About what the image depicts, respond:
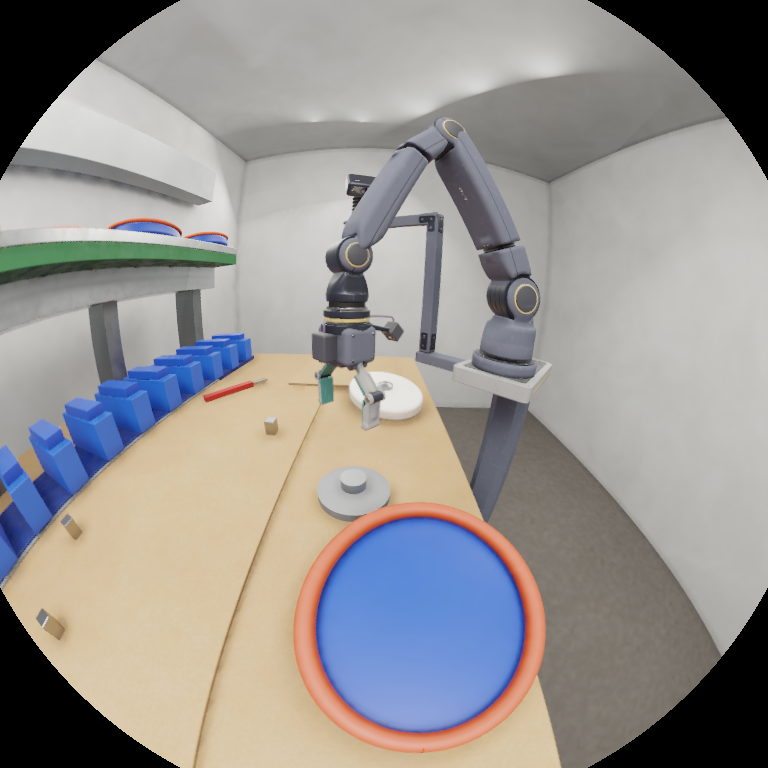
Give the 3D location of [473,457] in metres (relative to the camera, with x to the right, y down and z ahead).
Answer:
(0.667, 0.548, 1.823)

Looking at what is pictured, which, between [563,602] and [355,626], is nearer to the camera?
[355,626]

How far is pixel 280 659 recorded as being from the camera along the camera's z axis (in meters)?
0.144

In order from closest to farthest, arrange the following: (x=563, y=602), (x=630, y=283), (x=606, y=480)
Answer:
(x=563, y=602), (x=630, y=283), (x=606, y=480)

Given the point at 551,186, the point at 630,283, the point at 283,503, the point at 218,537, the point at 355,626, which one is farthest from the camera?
the point at 551,186

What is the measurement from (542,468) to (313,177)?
3.140 meters

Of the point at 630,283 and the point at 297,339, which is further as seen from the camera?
the point at 297,339

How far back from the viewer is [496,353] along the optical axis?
432mm

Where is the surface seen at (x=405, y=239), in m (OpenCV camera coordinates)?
(0.190, -1.278, 2.072)

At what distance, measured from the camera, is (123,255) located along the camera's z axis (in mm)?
407

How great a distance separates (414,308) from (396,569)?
225.1cm

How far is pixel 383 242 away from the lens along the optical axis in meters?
2.080

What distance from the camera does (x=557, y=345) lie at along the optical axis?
2107 millimetres

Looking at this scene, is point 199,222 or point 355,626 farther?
point 199,222

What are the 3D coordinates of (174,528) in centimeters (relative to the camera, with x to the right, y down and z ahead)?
(-31.6, 21.8, 26.2)

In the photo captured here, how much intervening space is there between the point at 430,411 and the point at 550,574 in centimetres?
108.5

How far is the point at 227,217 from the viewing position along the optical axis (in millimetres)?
1743

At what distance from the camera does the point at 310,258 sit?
83.18 inches

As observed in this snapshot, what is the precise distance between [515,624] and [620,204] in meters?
2.385

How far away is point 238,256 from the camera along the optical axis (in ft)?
6.761

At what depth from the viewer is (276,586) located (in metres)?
0.233

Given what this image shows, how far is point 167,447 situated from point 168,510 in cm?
21.3

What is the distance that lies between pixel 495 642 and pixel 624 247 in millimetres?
2235
